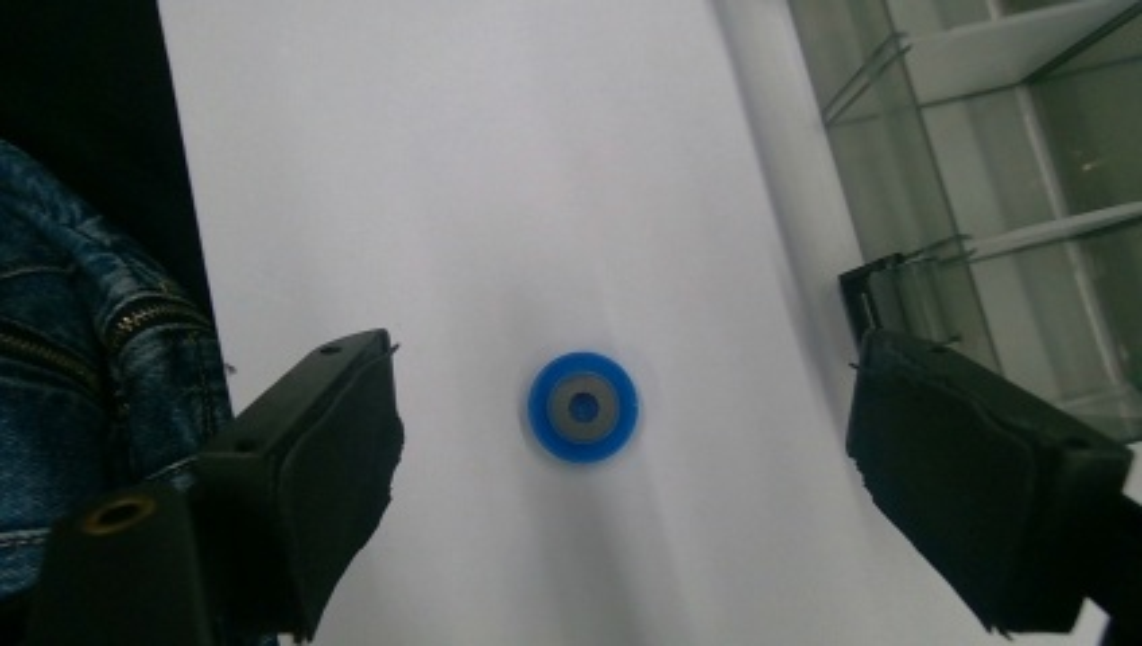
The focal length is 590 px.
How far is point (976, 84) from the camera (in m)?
0.165
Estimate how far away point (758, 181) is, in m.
0.171
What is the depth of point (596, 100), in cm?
17.3
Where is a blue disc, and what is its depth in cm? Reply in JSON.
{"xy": [585, 397], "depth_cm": 15.7}
